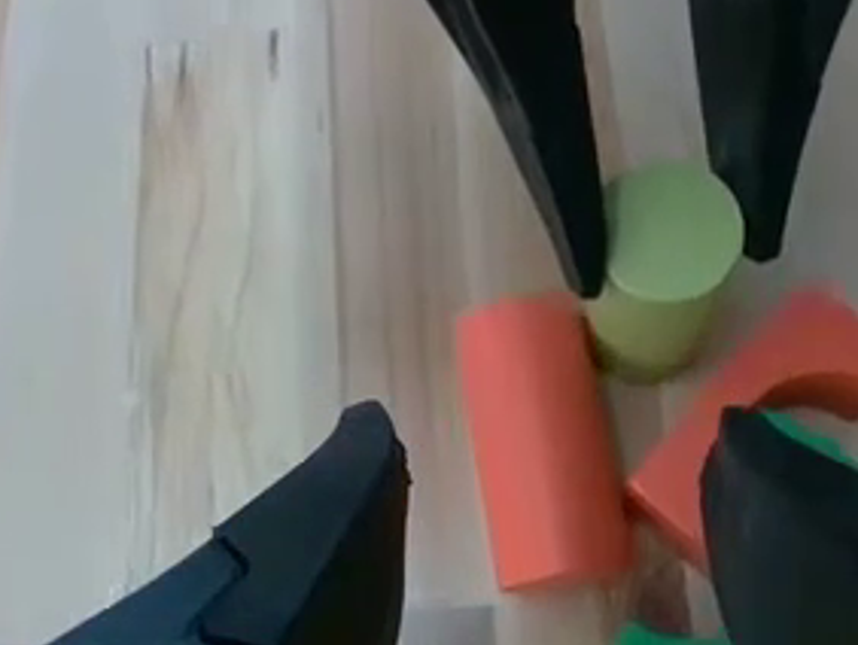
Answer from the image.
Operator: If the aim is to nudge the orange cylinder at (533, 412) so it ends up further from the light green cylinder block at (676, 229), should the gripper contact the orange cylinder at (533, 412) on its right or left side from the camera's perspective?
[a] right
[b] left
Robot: a
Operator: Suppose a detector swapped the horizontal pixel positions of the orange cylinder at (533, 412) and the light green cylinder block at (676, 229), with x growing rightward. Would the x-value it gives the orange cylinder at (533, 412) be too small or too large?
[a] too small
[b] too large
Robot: b
